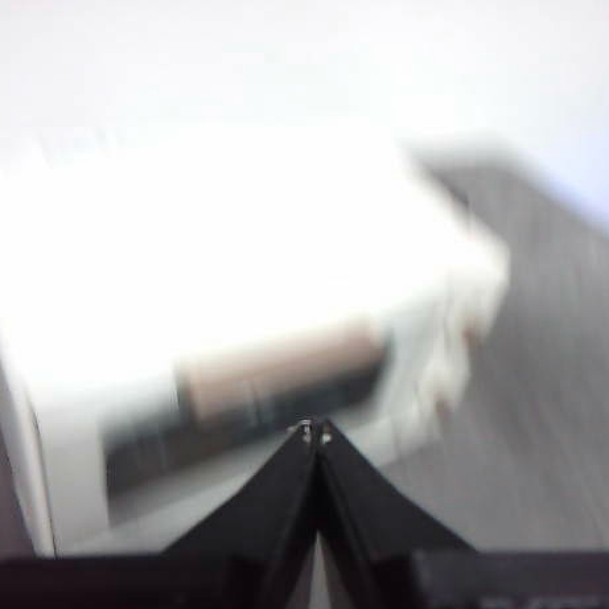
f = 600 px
1. Looking at this frame, should the TCP go left to align with the oven at <215, 264>?
Yes.
2. Depth of the oven at <215, 264> from the viewer?
Approximately 40.4 cm.
